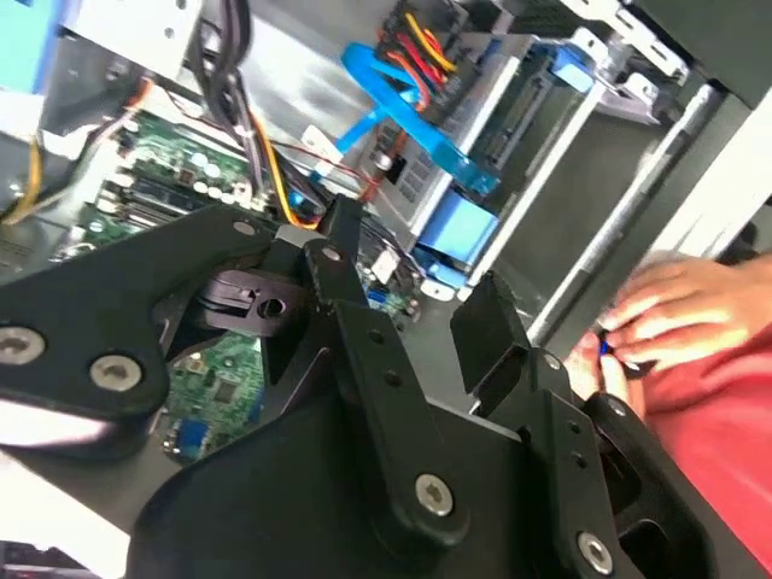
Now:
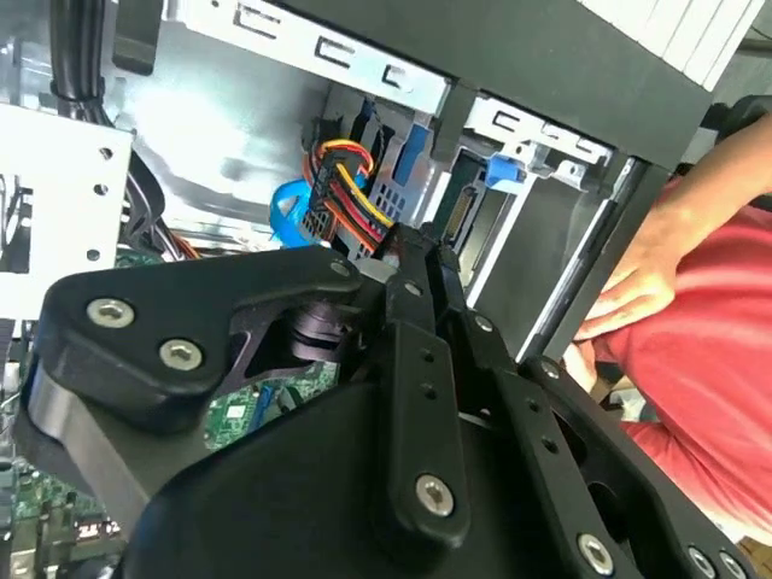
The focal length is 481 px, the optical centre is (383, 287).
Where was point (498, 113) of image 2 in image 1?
out of view
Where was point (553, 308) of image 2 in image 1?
[604, 243]
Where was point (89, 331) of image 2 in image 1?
on the gripper
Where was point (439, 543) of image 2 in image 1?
on the gripper
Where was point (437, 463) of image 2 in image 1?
on the gripper
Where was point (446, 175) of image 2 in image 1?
[515, 60]
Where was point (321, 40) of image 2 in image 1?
out of view
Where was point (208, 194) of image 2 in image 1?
[288, 115]
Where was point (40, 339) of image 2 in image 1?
out of view
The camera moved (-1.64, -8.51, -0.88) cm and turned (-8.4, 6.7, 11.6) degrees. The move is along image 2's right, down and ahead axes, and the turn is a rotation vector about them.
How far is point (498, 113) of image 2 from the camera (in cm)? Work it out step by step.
Same point in image 1: out of view, so can't triangulate
Depth ~ 16.7 cm
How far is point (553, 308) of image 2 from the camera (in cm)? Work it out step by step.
Same point in image 1: (604, 243)
Lens distortion: small
With the camera's turn undone = (604, 243) rotated by (8.4, -6.7, -11.6) degrees = (525, 137)
Parallax in y = 137 - 308 = -171 px
Pixels from centre = 137 - 287 = -150 px
Depth = (focal length * move down - pixels from centre * move ahead) / parallax = (481 * (-8.51) - (-150) * (-0.88)) / (-171) = (-4093.31 - 132) / (-171) = -4225.31 / (-171) = 24.7 cm
